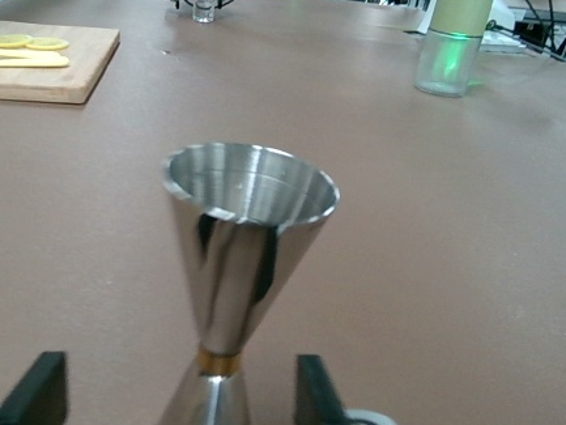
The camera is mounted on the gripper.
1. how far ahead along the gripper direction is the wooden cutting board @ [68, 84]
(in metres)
0.368 m
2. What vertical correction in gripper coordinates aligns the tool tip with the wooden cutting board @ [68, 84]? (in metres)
0.130 m up
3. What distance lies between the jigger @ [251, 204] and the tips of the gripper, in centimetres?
5.9 cm
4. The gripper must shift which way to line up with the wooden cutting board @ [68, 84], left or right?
left
